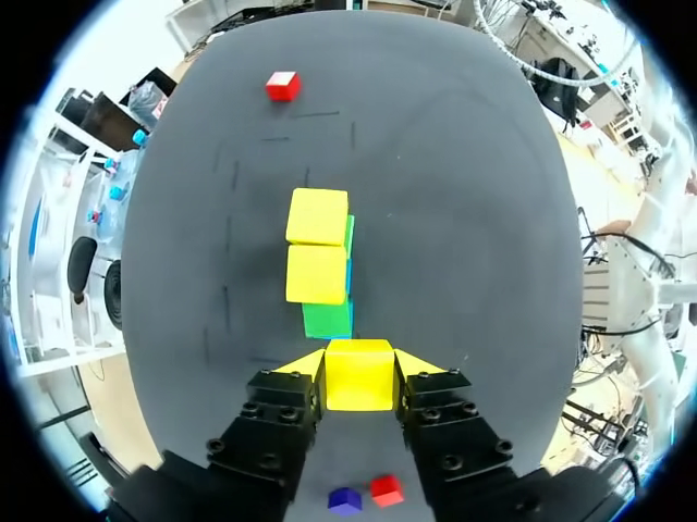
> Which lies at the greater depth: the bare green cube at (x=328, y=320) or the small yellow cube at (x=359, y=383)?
the bare green cube
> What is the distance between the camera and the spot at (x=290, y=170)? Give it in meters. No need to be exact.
0.21 m
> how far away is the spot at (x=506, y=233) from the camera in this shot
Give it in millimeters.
215 mm
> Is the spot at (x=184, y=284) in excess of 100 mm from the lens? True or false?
true
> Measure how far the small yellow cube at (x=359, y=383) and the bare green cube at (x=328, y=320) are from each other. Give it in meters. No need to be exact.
0.06 m
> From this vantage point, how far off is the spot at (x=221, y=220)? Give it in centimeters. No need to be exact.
21 cm
